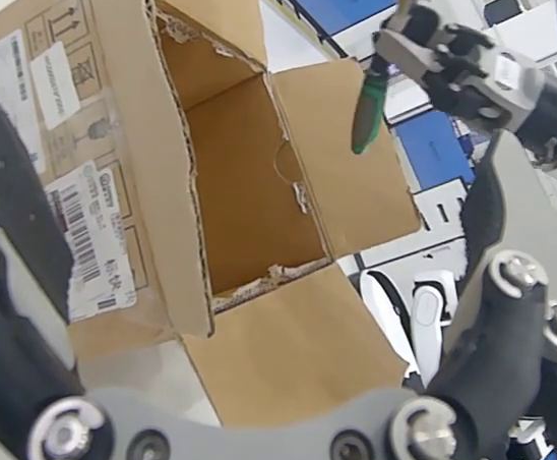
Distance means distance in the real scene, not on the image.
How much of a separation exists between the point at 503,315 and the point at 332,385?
31.2 cm

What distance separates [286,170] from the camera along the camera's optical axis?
560 mm

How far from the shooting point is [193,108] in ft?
1.930

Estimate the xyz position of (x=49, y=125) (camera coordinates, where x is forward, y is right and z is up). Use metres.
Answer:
(0.270, -0.133, 0.058)

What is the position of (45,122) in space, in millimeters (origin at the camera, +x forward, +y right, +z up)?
(270, -136, 60)

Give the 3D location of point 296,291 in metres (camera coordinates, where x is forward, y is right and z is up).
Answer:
(0.414, 0.014, -0.048)

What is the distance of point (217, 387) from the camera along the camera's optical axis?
27.1 centimetres

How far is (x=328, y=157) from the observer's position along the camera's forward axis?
1.854ft

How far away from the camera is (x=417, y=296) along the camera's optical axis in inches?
96.25

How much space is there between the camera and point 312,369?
1.202ft

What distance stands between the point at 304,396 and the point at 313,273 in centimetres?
15.1

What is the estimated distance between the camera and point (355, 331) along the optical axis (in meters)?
0.475

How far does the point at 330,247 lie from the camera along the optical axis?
1.791 feet

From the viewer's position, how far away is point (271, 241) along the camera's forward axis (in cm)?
56.8
